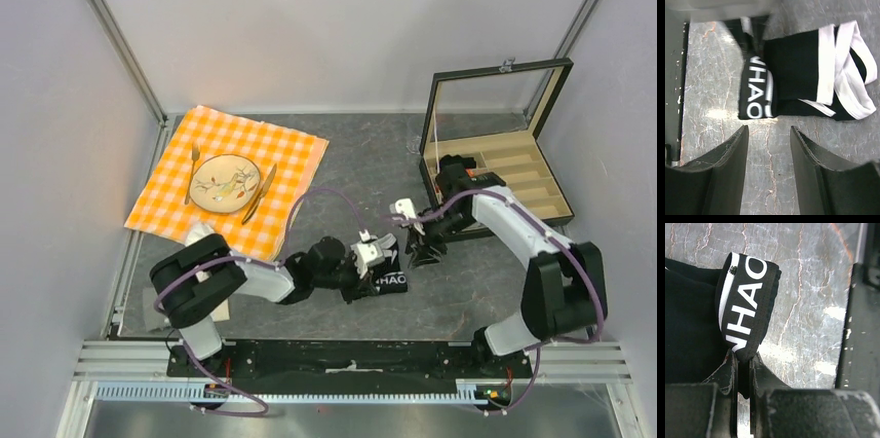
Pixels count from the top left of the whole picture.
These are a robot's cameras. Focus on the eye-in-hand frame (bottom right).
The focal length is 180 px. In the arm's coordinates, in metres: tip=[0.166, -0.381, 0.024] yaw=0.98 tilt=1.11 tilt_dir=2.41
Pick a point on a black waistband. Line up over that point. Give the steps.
Black waistband: at (747, 298)
Where the gripper would land: (745, 353)
Error right in the picture ≈ -0.008 m
Error up in the picture ≈ 0.035 m
Picture right, in the arm's axes = (cos(yaw), sin(yaw)) = (cos(0.98), sin(0.98)) = (0.557, 0.830)
Picture up, in the arm's axes = (-sin(yaw), cos(yaw)) = (-0.830, 0.557)
Move = error right × picture right + error up × picture up = -0.008 × (0.557, 0.830) + 0.035 × (-0.830, 0.557) = (-0.034, 0.013) m
Goal = tip + move = (0.166, -0.381) + (-0.034, 0.013) = (0.132, -0.368) m
Length of the move = √((-0.034)² + 0.013²) = 0.036 m
Already lined up (within 0.02 m)? 0.036 ≥ 0.02, so no
